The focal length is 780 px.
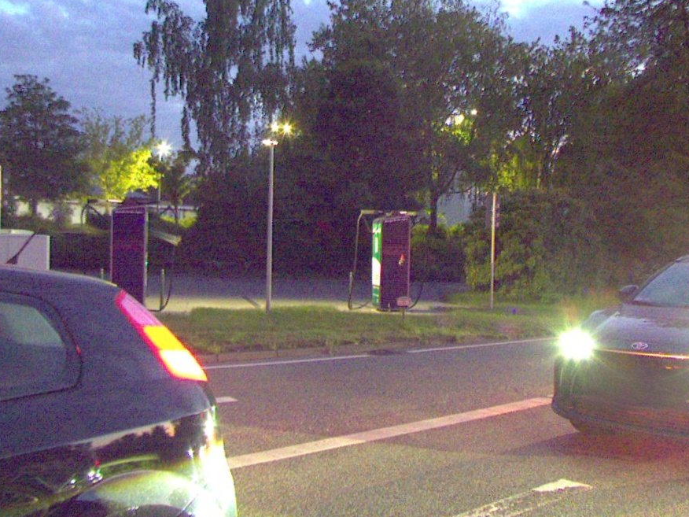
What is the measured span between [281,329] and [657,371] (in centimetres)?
863

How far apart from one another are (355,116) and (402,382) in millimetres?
28649

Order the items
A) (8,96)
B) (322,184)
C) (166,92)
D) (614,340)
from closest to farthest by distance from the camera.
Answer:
(614,340), (166,92), (322,184), (8,96)

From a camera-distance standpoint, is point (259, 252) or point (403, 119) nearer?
point (259, 252)

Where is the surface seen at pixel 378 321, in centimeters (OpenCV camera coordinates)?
(69, 126, 1618)

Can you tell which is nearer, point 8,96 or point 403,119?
point 403,119

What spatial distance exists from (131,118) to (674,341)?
6861 centimetres

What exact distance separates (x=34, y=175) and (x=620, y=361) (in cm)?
4467

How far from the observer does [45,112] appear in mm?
44496

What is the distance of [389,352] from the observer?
12.3 meters

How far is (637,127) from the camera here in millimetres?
33072

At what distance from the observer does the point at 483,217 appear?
80.8 ft

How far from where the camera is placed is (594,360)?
6220 mm

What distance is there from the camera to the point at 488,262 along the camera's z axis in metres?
24.1

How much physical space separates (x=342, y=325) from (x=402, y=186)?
25576 mm

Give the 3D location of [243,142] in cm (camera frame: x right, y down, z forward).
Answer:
(-445, -491, 3396)

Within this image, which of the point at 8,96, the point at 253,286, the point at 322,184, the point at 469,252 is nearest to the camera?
the point at 469,252

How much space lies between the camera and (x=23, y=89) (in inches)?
1774

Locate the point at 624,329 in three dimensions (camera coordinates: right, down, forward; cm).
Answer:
(216, 53, 626)

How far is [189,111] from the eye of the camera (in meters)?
36.0

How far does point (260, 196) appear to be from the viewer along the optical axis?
115ft

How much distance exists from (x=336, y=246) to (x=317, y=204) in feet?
6.98

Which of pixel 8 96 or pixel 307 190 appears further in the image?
pixel 8 96
